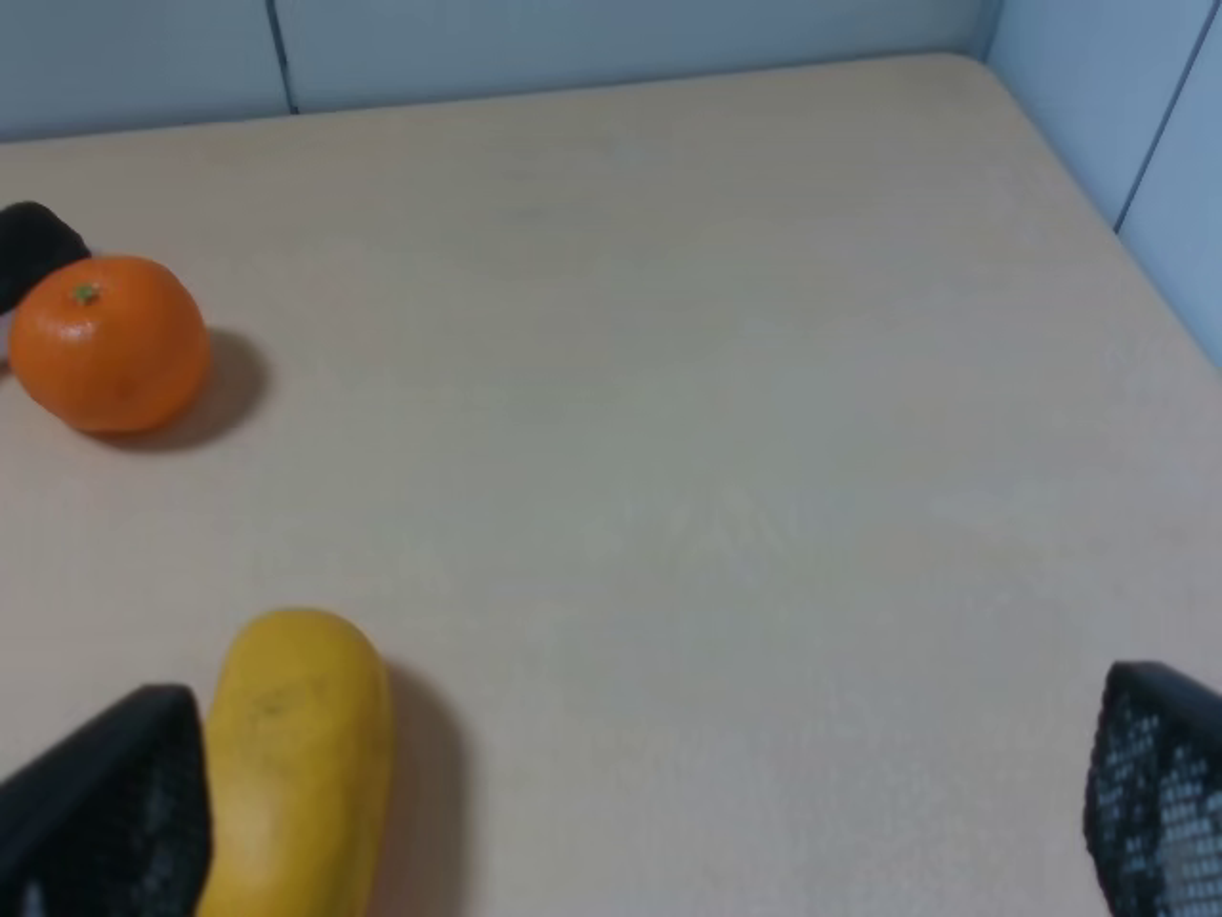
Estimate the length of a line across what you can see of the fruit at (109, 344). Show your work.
True size ≈ 7.1 cm
Edges: (109, 256), (109, 432)
Apparent size = 432 - 256 = 176 px
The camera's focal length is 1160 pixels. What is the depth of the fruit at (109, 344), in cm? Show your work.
Distance = focal length * true size / apparent size = 1160 * 7.1 / 176 = 46.8 cm
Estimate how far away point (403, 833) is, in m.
0.39
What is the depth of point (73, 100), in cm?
64.8
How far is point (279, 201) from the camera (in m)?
0.60
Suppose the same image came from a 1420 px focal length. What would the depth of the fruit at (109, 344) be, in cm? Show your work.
Distance = focal length * true size / apparent size = 1420 * 7.1 / 176 = 57.3 cm
